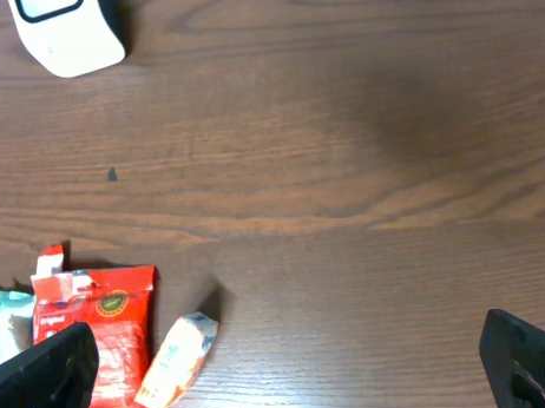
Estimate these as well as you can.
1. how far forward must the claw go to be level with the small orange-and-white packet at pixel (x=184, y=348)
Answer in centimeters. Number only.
15.7
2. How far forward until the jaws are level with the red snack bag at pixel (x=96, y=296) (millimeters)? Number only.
215
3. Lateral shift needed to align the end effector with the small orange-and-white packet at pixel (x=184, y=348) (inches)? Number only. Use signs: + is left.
3.0
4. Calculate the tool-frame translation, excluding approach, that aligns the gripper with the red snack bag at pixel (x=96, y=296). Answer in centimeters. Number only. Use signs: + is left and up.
17.2, -14.8
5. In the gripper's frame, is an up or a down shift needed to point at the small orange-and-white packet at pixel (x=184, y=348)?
down
